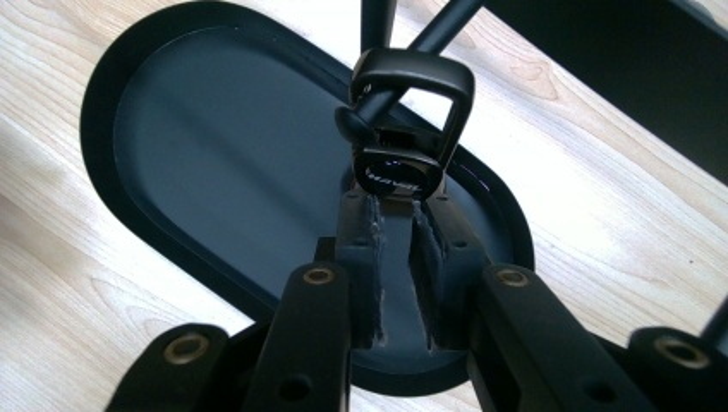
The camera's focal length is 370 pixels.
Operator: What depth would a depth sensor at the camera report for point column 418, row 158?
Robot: The depth of point column 418, row 158 is 9.3 centimeters.
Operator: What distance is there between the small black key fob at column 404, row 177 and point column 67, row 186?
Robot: The vector from the small black key fob at column 404, row 177 to point column 67, row 186 has a length of 25.8 centimeters.
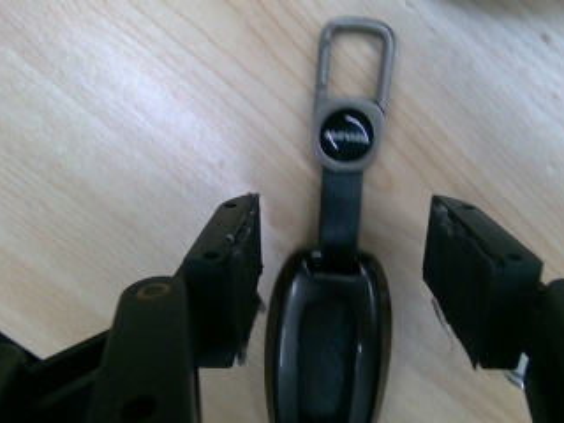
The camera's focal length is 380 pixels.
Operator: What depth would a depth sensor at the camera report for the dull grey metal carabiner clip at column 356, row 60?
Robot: The depth of the dull grey metal carabiner clip at column 356, row 60 is 11.3 centimeters.
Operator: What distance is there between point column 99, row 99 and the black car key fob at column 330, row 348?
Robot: The vector from point column 99, row 99 to the black car key fob at column 330, row 348 has a length of 10.7 centimeters.
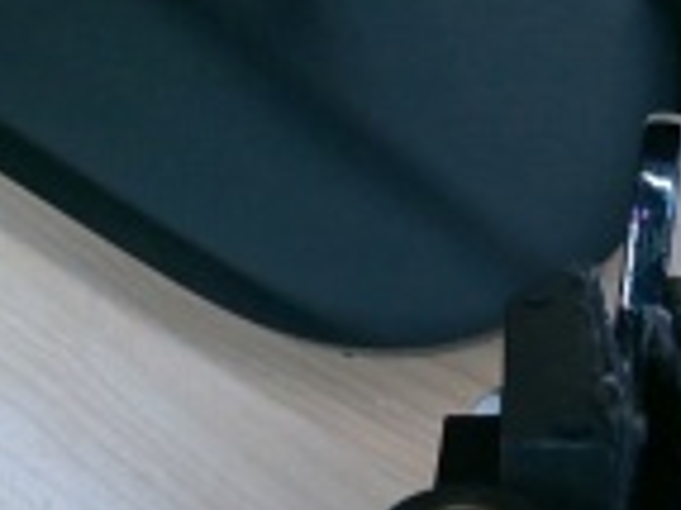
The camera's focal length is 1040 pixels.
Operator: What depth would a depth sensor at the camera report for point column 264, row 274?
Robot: The depth of point column 264, row 274 is 27.7 centimeters.
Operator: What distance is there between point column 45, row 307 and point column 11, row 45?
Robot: The vector from point column 45, row 307 to point column 11, row 45 has a length of 7.0 centimeters.
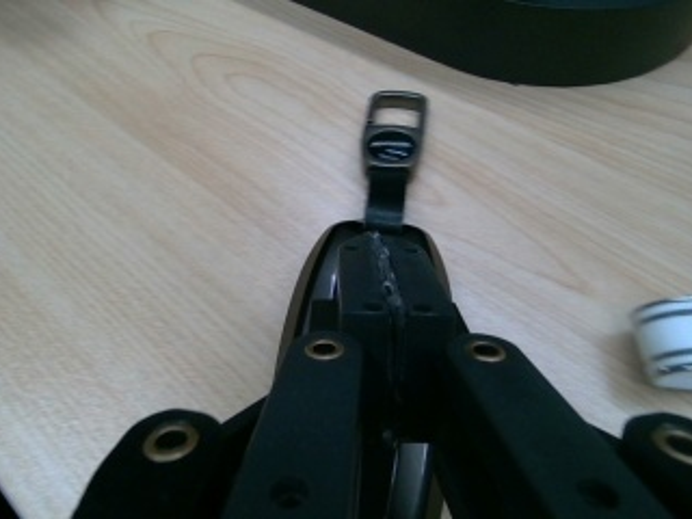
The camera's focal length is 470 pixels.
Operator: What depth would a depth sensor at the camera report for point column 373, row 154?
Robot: The depth of point column 373, row 154 is 15.6 centimeters.
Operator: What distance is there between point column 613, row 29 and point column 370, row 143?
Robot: The vector from point column 613, row 29 to point column 370, row 143 has a length of 9.1 centimeters.
